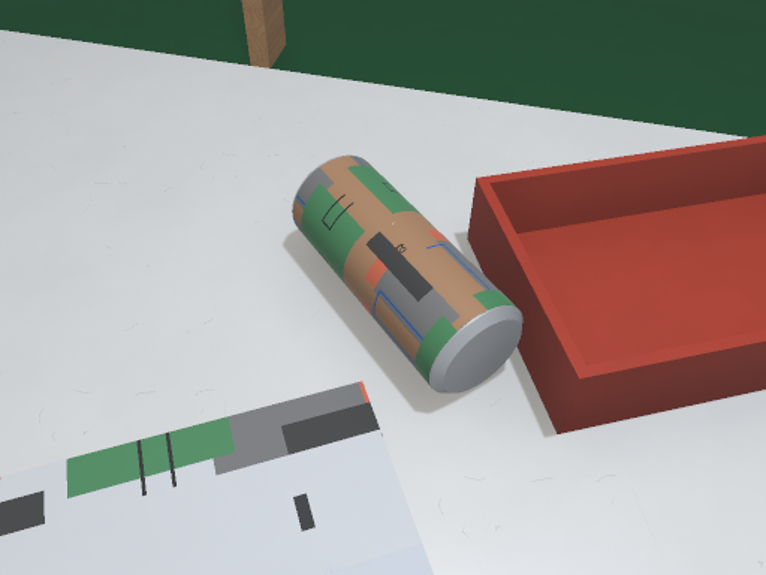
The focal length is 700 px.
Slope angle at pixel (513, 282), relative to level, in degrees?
90 deg
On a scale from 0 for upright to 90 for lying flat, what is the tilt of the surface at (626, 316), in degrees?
90 deg
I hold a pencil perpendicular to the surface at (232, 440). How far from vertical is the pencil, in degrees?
0 deg
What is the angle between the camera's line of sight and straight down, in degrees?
42 deg
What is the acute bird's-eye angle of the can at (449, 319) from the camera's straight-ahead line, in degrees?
35 deg
